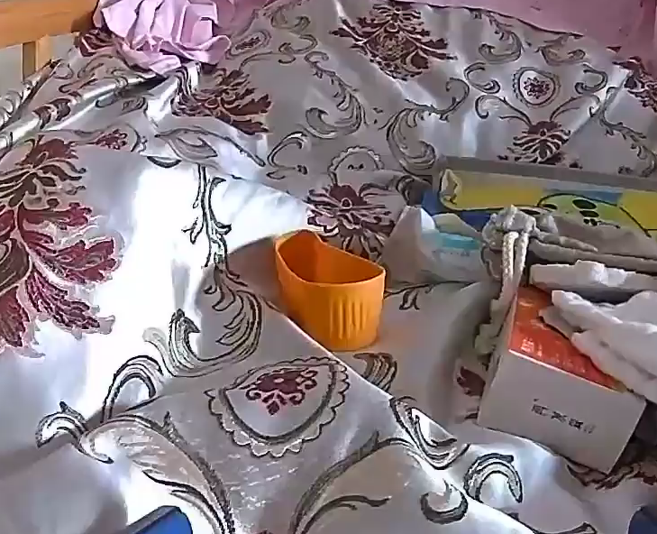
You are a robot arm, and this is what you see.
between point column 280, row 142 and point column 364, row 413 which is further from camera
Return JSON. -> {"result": "point column 280, row 142"}
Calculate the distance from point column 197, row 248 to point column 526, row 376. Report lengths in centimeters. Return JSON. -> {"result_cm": 21.4}
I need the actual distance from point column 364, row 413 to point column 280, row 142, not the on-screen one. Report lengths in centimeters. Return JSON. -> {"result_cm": 47.5}
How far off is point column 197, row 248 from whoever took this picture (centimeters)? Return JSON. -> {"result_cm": 41.3}
